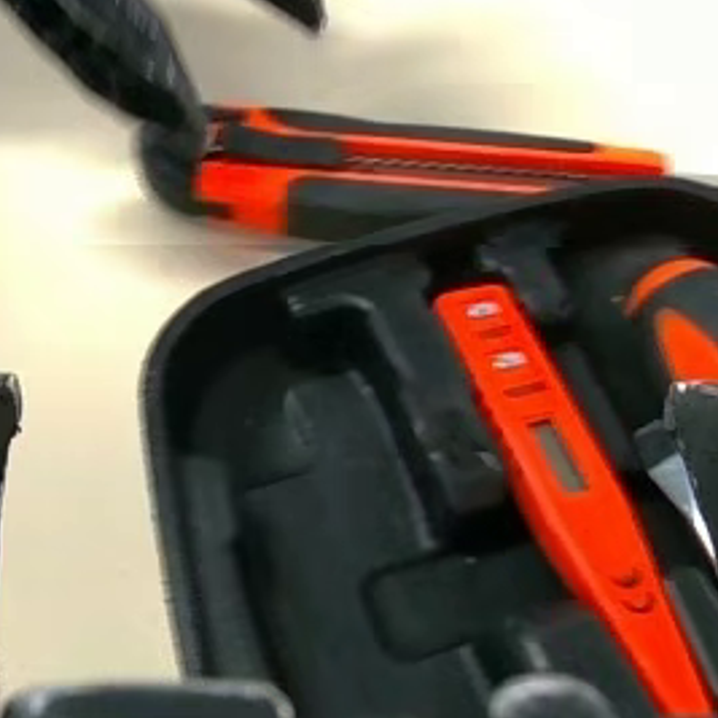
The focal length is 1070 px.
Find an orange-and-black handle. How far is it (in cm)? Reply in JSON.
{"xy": [571, 493], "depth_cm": 19.9}
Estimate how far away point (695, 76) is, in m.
0.299
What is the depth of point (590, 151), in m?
0.267
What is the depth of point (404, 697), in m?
0.193
